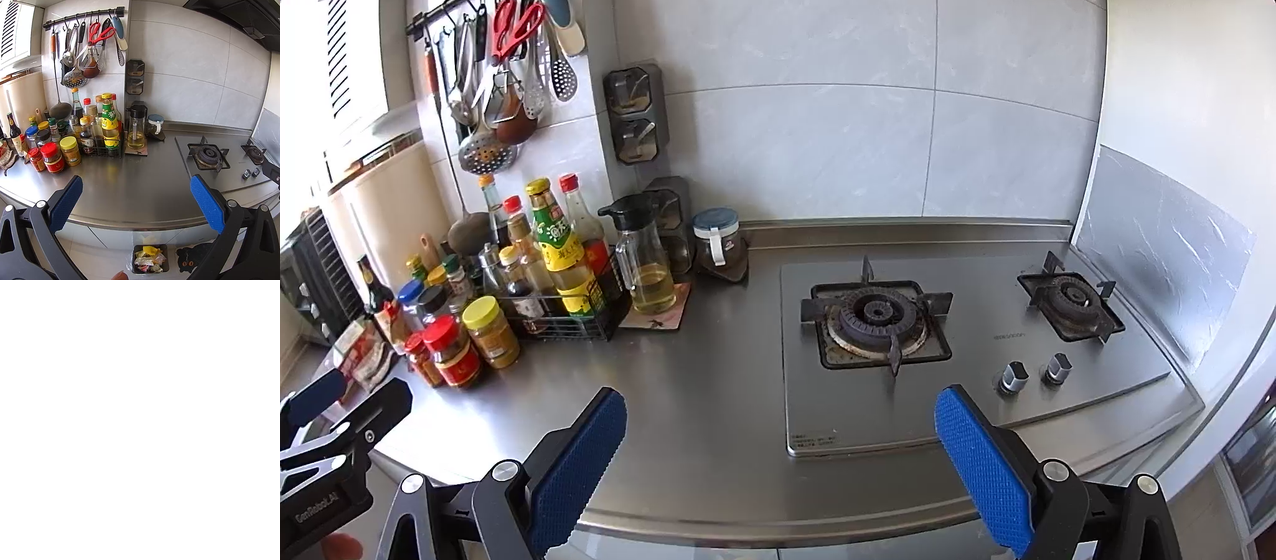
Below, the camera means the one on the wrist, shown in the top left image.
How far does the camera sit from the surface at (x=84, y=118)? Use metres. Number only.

0.50

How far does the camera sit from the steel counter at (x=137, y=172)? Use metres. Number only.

0.51

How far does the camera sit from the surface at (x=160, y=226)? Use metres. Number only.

0.33

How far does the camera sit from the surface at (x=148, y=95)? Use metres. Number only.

0.71

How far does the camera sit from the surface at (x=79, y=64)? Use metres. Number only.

0.44

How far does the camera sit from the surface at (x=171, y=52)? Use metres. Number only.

0.58

